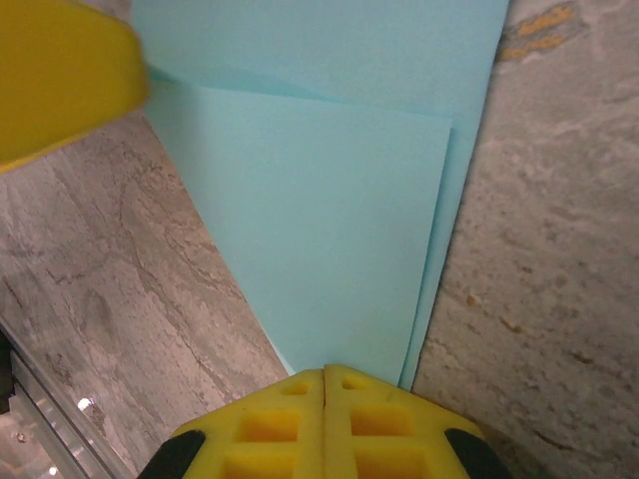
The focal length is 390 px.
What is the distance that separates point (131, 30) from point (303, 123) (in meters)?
0.037

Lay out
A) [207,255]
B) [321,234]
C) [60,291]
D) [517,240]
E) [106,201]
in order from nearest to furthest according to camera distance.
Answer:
1. [517,240]
2. [321,234]
3. [207,255]
4. [106,201]
5. [60,291]

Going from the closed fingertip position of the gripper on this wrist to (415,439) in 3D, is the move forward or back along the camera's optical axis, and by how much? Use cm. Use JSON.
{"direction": "back", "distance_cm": 3.2}

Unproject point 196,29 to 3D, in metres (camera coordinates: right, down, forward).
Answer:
(-0.032, -0.054, 0.099)

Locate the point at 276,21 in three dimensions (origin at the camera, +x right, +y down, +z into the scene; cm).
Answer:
(-1.0, -4.7, 8.3)

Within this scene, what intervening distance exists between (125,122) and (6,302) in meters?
0.215

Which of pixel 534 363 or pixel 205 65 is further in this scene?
pixel 205 65

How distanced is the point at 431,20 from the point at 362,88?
0.64 inches

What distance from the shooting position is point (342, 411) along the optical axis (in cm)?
6.9

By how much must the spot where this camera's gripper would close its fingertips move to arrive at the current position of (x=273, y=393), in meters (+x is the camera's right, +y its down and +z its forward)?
(-0.010, -0.005, -0.017)

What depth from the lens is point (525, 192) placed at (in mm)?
62

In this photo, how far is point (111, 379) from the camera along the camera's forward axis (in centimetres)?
17.8

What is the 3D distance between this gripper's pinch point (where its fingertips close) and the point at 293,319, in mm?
18

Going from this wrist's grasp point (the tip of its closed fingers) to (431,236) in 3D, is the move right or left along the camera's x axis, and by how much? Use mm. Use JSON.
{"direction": "right", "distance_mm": 19}

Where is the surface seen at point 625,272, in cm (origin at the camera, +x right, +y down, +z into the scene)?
(4.4, 0.5, 5.6)

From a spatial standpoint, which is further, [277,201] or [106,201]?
[106,201]

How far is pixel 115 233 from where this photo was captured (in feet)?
0.484

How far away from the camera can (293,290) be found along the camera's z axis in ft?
0.315

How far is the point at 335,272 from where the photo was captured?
0.086 meters

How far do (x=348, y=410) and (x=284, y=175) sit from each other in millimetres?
52

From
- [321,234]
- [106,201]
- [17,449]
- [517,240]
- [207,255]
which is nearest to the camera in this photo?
[517,240]

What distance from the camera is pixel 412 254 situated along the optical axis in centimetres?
7.4

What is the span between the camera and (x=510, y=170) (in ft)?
0.205

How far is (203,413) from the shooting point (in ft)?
0.442

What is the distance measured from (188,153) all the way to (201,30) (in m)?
0.032

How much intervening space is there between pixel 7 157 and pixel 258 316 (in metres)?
0.065

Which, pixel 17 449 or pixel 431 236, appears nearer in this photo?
pixel 431 236
